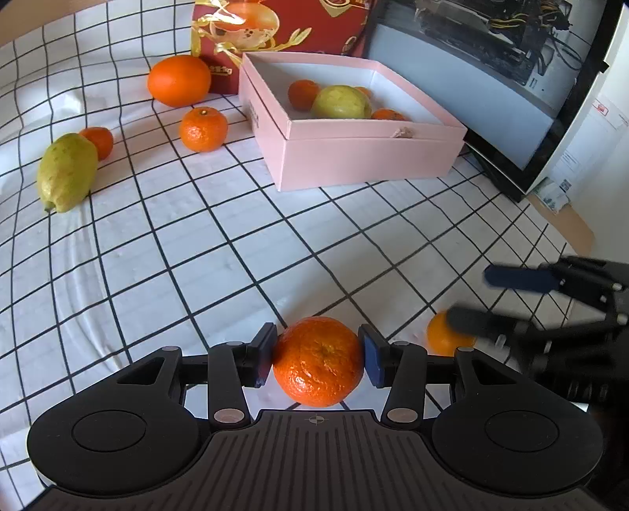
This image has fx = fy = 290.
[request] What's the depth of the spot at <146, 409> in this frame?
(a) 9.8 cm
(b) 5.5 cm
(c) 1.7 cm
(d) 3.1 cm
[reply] b
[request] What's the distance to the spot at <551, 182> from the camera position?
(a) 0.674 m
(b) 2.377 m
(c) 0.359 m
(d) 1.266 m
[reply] c
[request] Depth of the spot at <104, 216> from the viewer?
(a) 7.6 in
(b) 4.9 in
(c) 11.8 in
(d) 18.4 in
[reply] a
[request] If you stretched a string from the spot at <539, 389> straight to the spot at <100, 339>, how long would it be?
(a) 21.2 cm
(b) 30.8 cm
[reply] a
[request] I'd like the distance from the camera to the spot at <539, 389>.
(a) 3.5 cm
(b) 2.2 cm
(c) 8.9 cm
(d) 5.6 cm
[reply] d
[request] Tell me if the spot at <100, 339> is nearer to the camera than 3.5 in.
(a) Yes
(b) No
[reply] b
